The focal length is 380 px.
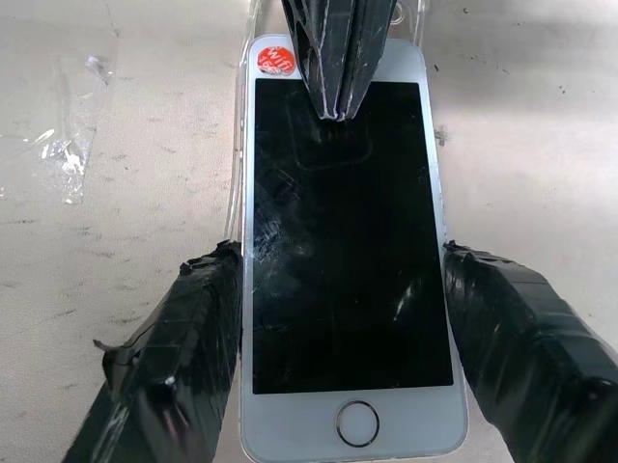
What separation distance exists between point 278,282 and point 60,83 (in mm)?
90

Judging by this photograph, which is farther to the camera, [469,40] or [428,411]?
[469,40]

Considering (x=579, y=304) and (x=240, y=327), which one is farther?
(x=579, y=304)

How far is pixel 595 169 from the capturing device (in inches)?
4.97

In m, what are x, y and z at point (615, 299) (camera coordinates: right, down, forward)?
(0.098, 0.021, 0.118)

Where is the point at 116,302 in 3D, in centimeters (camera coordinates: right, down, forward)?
(-5.1, 1.9, 10.3)

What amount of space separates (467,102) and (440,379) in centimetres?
8.9

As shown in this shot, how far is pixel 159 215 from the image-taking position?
4.28 inches

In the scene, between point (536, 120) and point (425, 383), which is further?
point (536, 120)

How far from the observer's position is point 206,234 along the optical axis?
0.108 metres

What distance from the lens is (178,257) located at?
10.7 cm

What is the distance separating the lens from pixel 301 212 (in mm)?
101

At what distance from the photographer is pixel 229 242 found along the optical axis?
0.348 feet

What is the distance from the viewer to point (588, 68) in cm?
13.4

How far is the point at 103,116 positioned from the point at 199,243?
0.049 metres

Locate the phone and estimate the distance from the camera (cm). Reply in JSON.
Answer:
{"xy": [348, 259], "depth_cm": 9.8}

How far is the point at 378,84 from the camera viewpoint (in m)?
0.113

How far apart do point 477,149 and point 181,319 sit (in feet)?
0.346
